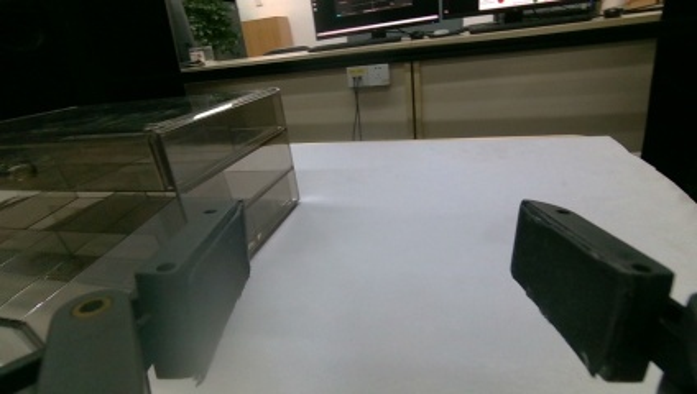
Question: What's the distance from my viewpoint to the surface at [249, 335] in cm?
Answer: 18.2cm

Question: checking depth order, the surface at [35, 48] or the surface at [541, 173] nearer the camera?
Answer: the surface at [541, 173]

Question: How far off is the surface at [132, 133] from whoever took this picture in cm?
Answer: 17.3cm

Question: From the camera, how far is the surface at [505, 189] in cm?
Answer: 29.6cm

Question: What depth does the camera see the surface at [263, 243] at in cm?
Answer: 26.3cm

